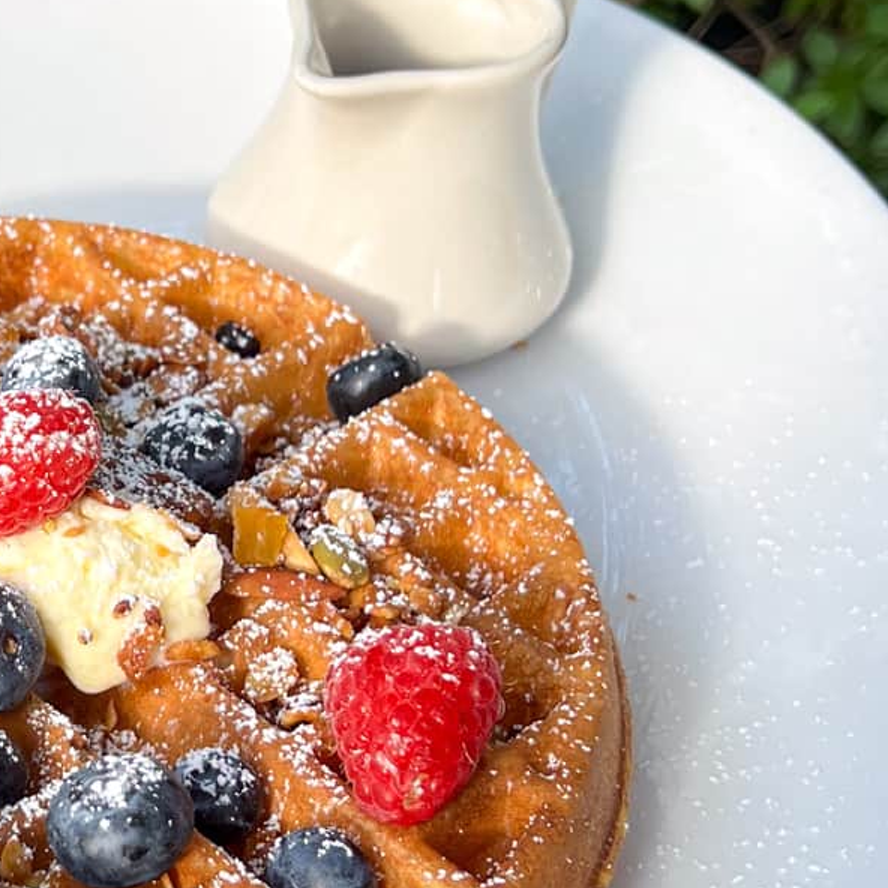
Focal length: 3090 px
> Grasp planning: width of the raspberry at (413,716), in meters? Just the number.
0.023
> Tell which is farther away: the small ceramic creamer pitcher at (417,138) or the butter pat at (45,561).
small ceramic creamer pitcher
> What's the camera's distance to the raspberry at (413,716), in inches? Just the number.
16.0
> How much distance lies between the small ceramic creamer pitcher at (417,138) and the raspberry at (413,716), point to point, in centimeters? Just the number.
13.2
